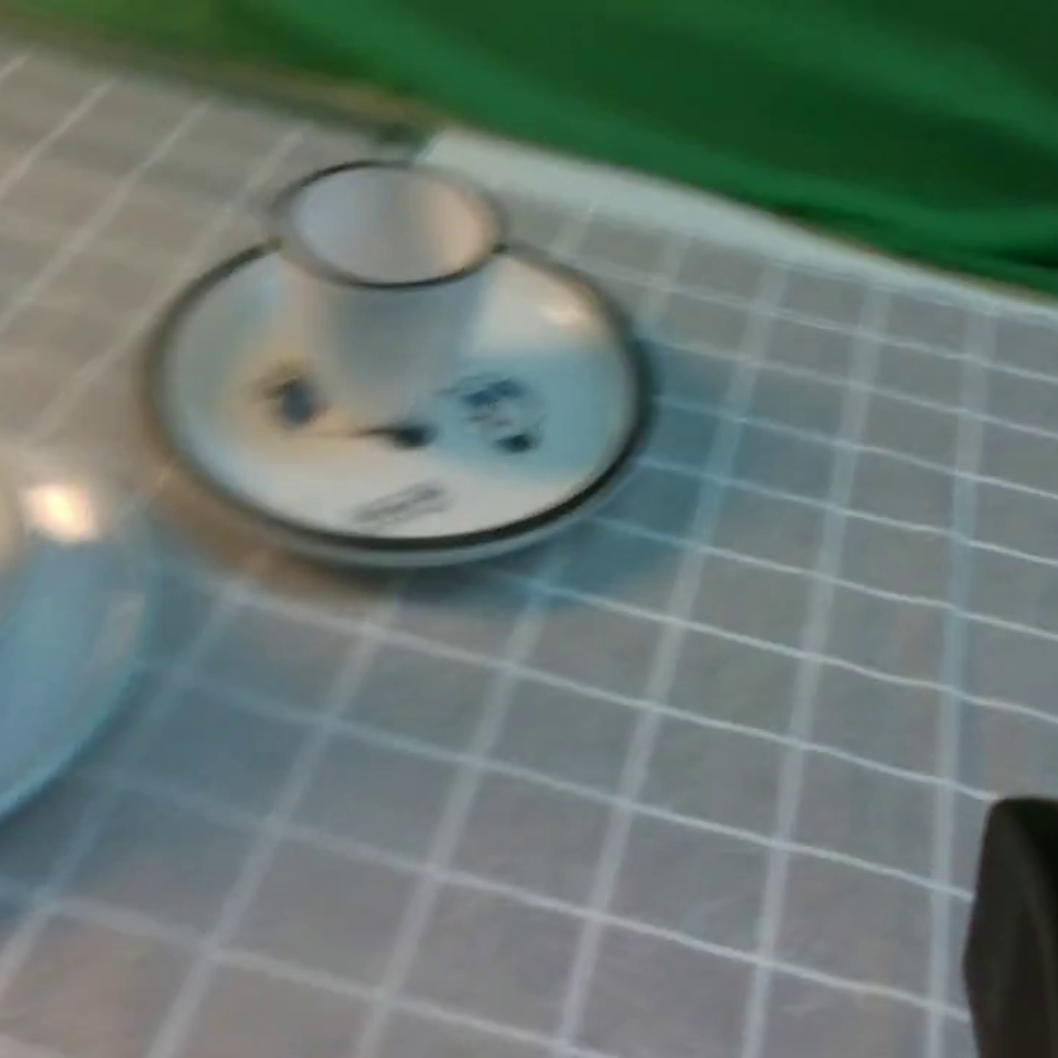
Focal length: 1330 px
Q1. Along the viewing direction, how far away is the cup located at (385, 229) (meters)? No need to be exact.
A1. ~0.48 meters

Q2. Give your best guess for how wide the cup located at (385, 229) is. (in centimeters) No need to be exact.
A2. ~7 centimeters

